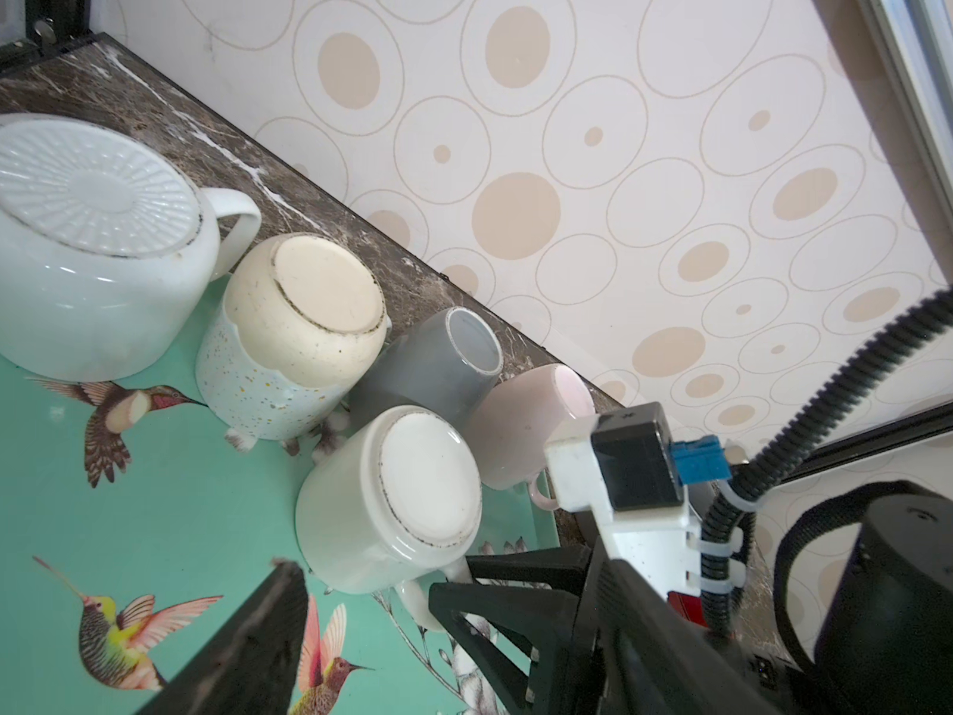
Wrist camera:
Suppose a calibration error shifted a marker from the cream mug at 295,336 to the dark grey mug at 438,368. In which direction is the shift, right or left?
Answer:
right
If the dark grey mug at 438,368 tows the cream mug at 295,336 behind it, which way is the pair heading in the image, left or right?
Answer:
right
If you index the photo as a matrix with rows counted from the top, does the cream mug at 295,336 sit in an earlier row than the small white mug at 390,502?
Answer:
yes
